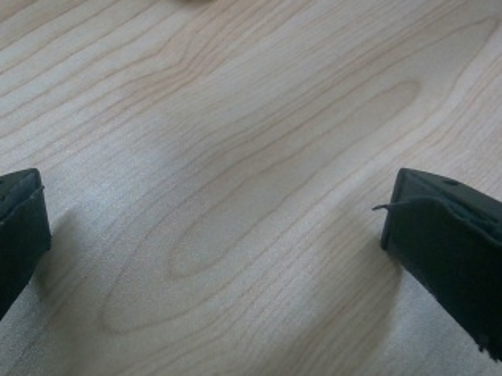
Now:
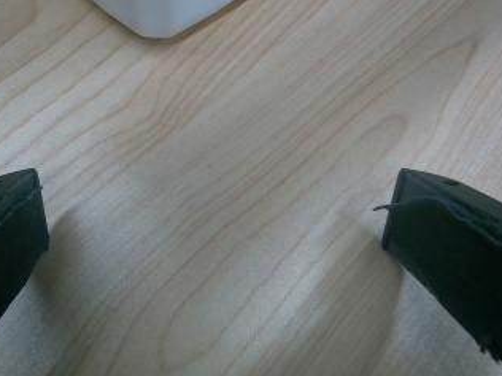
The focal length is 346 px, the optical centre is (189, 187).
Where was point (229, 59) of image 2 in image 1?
[257, 19]
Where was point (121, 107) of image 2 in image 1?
[153, 52]
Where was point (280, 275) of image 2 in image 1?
[286, 207]
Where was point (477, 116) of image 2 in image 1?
[490, 88]
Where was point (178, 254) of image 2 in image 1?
[194, 181]
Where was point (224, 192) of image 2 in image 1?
[241, 133]
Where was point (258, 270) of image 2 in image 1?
[266, 201]
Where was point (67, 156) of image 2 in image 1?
[101, 90]
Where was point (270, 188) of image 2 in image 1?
[284, 133]
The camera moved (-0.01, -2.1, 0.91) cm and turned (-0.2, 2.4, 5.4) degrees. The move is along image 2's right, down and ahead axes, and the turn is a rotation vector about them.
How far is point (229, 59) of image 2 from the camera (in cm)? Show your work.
In image 1: (257, 19)
Lens distortion: small
With the camera's turn undone = (257, 19) rotated by (0.2, -2.4, -5.4) degrees = (226, 14)
Shift in y = 14 − 59 = -45 px
Pixels from centre = 14 − 187 = -173 px
Depth = (focal length × move down − pixels from centre × move ahead) ÷ shift = (346 × (-2.1) − (-173) × 0.91) ÷ (-45) = (-726.6 − (-157.43)) ÷ (-45) = -569.17 ÷ (-45) = 12.6 cm
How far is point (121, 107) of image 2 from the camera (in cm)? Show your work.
In image 1: (153, 52)
Lens distortion: small
With the camera's turn undone = (153, 52) rotated by (0.2, -2.4, -5.4) degrees = (126, 54)
Shift in y = 54 − 107 = -53 px
Pixels from centre = 54 − 187 = -133 px
Depth = (focal length × move down − pixels from centre × move ahead) ÷ shift = (346 × (-2.1) − (-133) × 0.91) ÷ (-53) = (-726.6 − (-121.03)) ÷ (-53) = -605.57 ÷ (-53) = 11.4 cm
